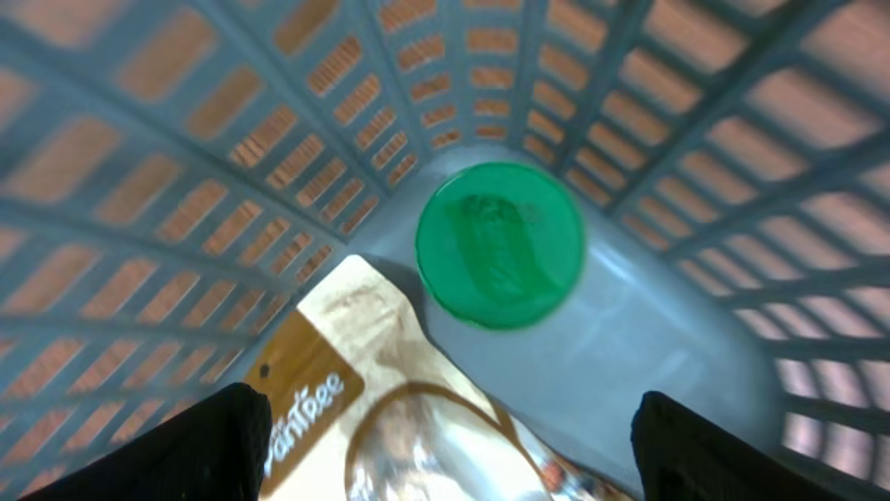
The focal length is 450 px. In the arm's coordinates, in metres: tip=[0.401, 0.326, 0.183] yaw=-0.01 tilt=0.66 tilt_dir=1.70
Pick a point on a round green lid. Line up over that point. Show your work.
Round green lid: at (498, 244)
Spot straight below the gripper: (474, 369)
Error right in the image ≈ 0.013 m
Error up in the image ≈ 0.052 m
Image right, in the arm's axes = (cos(yaw), sin(yaw)) = (cos(-0.01), sin(-0.01)) = (1.000, -0.010)
Image up, in the arm's axes = (-sin(yaw), cos(yaw)) = (0.010, 1.000)
Move = error right * image right + error up * image up = 0.013 * (1.000, -0.010) + 0.052 * (0.010, 1.000) = (0.014, 0.052) m
Target = tip + move = (0.401, 0.326) + (0.014, 0.052) = (0.415, 0.378) m
Distance to move = sqrt(0.014^2 + 0.052^2) = 0.054 m
Lined up before the move (within 0.02 m)? 0.054 >= 0.02, so no
